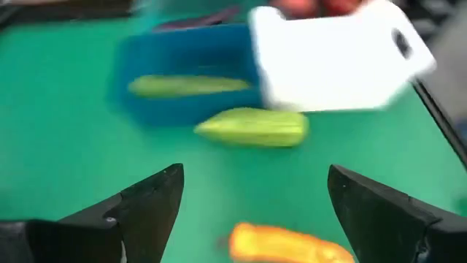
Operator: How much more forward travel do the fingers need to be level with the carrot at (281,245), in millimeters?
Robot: 73 millimeters
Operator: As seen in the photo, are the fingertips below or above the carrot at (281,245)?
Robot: above
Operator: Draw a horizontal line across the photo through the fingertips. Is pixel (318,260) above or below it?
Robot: below
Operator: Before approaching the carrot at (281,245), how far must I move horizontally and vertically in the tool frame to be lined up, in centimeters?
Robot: right: 3.2 centimeters, down: 11.5 centimeters
